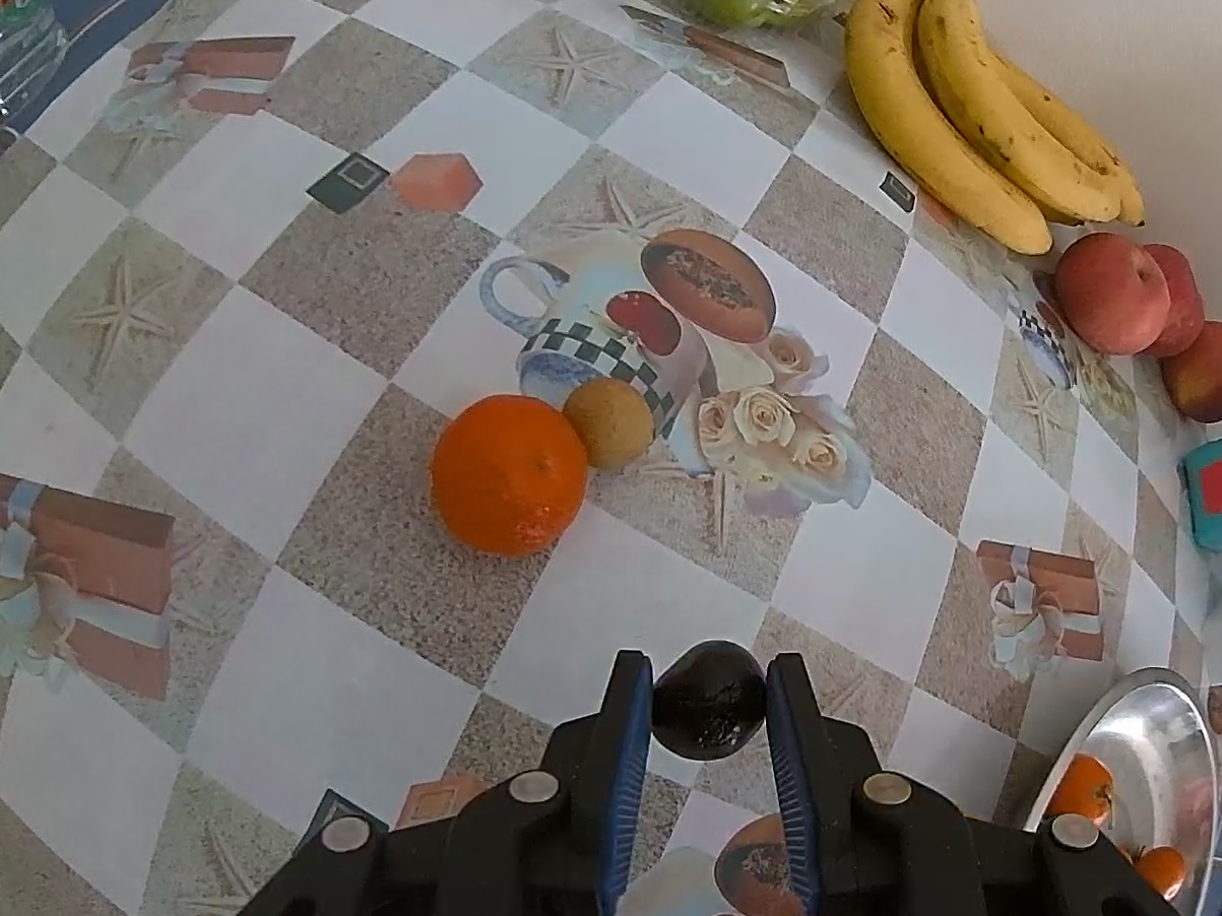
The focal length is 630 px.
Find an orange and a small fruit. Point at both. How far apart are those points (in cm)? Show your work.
Orange: pixel (507, 465), depth ≈ 13.9 cm
Small fruit: pixel (1083, 791), depth ≈ 20.0 cm
Offset in the image plane ≈ 23.6 cm
Depth offset = 20.0 − 13.9 = 6.1 cm
Total distance = √(offset in the image plane² + depth offset²) = √(23.6² + 6.1²) = 24.4 cm
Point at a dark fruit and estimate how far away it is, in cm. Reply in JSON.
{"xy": [710, 695], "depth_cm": 11.8}
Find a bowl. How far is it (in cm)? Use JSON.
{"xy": [1145, 731], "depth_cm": 25.3}
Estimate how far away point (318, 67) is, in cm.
16.6
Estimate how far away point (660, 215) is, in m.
0.211
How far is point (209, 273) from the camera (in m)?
0.142
